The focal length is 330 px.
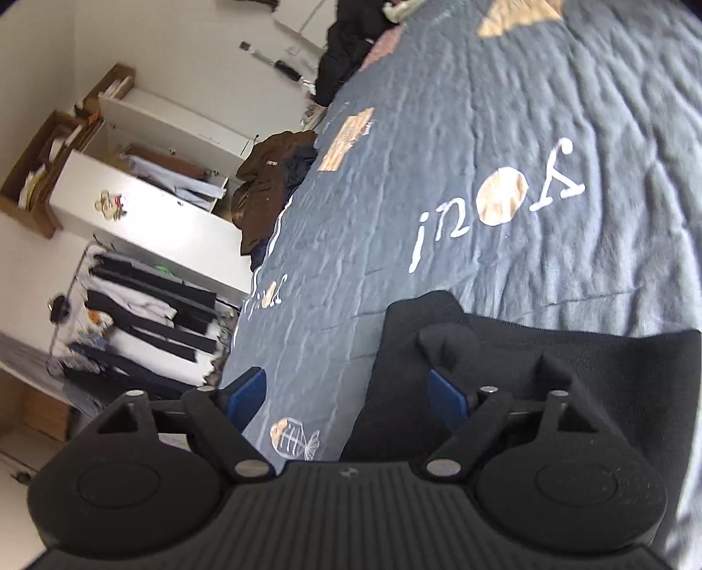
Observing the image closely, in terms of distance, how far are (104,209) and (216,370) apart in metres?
1.321

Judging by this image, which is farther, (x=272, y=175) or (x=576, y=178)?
(x=272, y=175)

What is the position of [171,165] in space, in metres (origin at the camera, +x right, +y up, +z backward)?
(-1.219, 0.909, -1.897)

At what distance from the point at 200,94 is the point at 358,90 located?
1.624 meters

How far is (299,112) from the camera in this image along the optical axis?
183.9 centimetres

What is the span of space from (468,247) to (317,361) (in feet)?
0.792

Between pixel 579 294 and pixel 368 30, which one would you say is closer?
pixel 579 294

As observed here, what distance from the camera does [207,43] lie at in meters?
1.381

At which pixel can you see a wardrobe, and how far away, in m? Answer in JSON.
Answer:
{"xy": [145, 206], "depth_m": 1.661}

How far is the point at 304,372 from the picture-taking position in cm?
43.9

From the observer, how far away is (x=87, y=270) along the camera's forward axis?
162.5 cm

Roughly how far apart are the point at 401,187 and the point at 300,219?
360 mm

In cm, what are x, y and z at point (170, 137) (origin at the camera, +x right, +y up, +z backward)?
(-113.8, 102.9, -169.6)

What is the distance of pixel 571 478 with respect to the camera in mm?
46

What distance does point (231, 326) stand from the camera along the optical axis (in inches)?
84.64

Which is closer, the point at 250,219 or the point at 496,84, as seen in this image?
the point at 496,84

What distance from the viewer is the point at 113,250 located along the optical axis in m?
1.747

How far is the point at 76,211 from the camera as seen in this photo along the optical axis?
146.1 cm
